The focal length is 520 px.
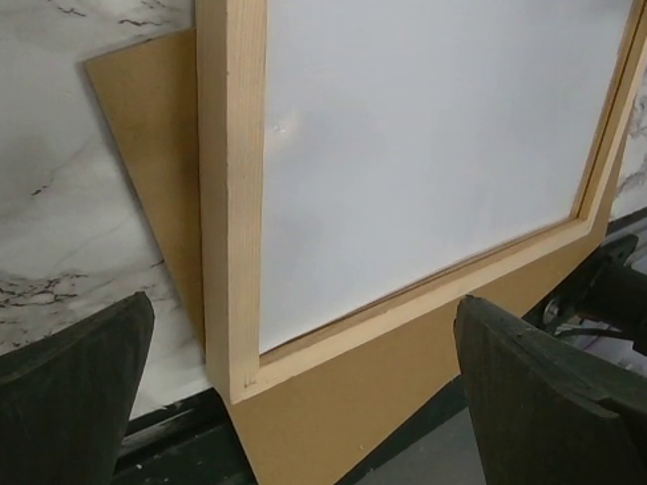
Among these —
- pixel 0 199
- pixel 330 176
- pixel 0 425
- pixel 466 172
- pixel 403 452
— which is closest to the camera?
pixel 0 425

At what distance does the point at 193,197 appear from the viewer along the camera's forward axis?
19.9 centimetres

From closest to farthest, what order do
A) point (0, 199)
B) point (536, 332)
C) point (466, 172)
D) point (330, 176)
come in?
point (536, 332) → point (0, 199) → point (330, 176) → point (466, 172)

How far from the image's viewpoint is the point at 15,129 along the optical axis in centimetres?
15.4

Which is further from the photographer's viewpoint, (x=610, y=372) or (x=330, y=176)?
(x=330, y=176)

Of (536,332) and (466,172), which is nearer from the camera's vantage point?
(536,332)

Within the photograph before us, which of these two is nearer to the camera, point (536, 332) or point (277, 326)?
point (536, 332)

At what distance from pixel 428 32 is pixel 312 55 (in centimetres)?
6.8

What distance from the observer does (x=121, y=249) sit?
19.2 centimetres

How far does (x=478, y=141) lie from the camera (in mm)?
304

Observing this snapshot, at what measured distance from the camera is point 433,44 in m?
0.248

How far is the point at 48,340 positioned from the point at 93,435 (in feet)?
0.074

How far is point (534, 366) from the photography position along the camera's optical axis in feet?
0.303

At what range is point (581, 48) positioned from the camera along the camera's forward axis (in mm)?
337

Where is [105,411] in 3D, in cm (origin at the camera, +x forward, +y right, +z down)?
(11.6, -4.9, 3.8)

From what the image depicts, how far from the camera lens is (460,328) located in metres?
0.143

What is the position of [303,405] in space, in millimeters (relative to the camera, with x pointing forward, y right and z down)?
(298, -11, 94)

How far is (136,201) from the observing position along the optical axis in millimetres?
188

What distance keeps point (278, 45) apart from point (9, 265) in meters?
0.121

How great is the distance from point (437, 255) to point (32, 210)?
228 millimetres

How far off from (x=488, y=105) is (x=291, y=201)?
5.53 inches

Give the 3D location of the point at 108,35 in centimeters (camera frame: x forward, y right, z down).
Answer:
(16.0, -6.6, -6.4)

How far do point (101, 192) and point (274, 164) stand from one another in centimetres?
6.9
